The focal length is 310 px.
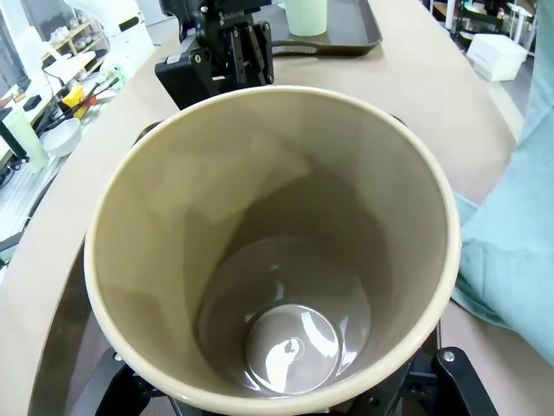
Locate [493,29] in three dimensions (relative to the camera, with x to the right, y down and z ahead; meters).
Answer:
(1.824, -1.598, 1.912)

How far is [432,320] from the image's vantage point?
6.0cm

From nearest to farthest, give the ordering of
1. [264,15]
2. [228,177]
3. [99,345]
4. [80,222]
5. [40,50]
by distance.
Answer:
[228,177] < [99,345] < [80,222] < [264,15] < [40,50]

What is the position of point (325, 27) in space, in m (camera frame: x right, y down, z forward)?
(0.076, -0.326, 0.473)

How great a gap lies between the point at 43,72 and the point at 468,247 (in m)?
1.170

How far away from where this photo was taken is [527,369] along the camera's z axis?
15.6 centimetres

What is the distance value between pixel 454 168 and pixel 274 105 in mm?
234

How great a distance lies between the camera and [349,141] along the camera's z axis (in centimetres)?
11.1

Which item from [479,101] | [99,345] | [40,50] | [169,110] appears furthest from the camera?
[40,50]

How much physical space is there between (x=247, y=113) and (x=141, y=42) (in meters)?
0.811

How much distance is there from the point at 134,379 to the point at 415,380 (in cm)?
8.8

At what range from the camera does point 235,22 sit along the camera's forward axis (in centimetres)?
18.7

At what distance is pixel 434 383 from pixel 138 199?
0.114 meters

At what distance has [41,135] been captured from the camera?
26.91 inches

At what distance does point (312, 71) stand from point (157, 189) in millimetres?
365

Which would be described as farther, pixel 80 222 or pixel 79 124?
pixel 79 124

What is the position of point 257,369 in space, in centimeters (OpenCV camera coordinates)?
(-1.2, 7.8, 14.7)

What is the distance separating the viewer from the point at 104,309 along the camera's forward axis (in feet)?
0.220

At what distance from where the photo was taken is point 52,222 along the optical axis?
0.306 metres

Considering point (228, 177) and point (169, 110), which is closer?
point (228, 177)

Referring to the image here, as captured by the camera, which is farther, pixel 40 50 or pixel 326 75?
pixel 40 50

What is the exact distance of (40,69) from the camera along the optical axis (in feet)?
2.310

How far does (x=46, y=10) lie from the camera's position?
2.017m
